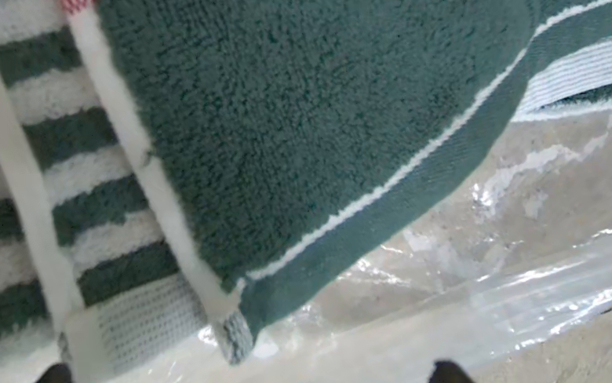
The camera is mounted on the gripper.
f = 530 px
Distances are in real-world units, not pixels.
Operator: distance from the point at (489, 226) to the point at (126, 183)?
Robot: Roughly 7.3 inches in a straight line.
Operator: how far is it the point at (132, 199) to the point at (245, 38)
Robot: ~1.6 inches
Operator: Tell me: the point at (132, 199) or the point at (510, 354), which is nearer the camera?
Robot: It looks like the point at (132, 199) is nearer.
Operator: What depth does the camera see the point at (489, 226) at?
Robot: Roughly 9.9 inches.
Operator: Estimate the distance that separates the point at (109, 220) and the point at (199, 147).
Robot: Roughly 0.9 inches.
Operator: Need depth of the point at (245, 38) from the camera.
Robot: 4.2 inches, roughly.
